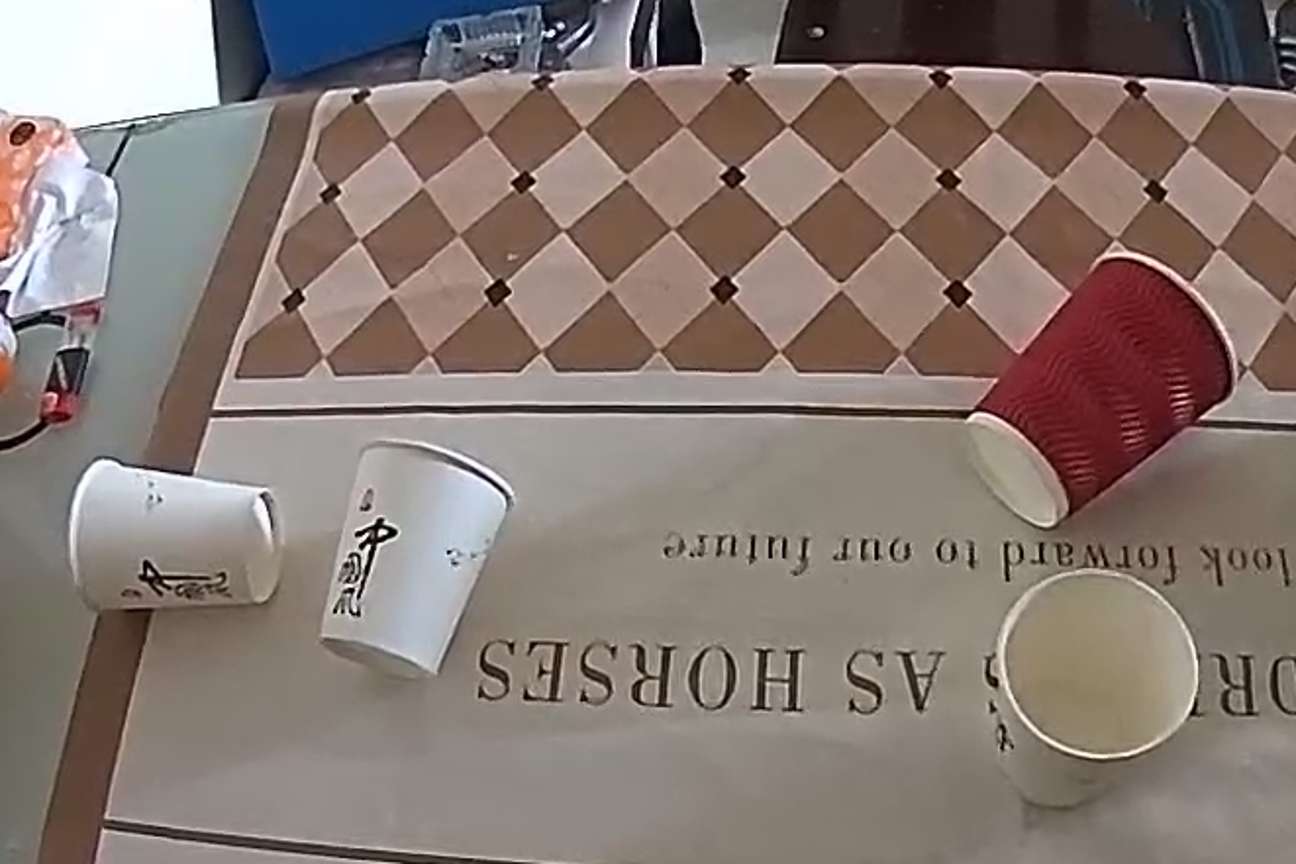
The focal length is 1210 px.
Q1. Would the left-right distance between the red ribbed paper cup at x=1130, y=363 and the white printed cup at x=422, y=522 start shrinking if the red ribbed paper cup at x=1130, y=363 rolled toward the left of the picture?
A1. Yes

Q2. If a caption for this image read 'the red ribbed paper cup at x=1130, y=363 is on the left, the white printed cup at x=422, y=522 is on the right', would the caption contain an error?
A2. Yes

